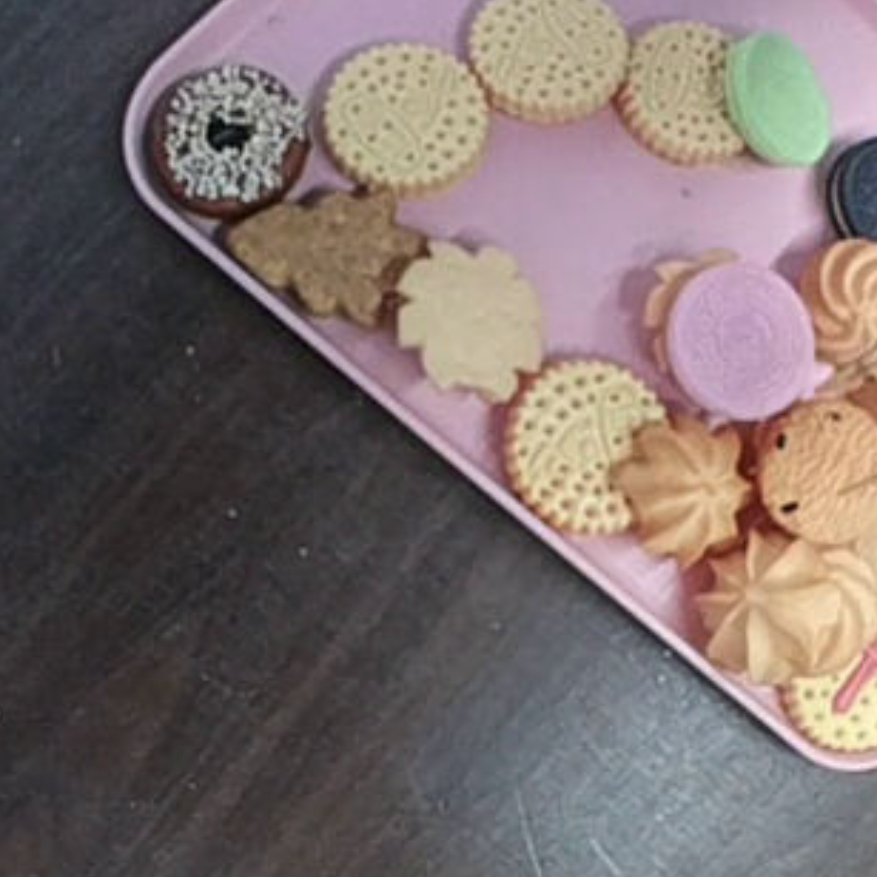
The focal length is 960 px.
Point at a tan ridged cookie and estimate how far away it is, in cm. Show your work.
Position in the image: (402, 109)
Endpoints: (326, 118), (488, 118)
Apparent size = 488 − 326 = 162 px
Physical size ≈ 4.6 cm
Distance from the camera = focal length × physical size ÷ apparent size = 960 × 4.6 ÷ 162 = 27.3 cm
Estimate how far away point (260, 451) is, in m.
0.26
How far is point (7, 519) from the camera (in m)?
0.24
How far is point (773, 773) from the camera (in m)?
0.28
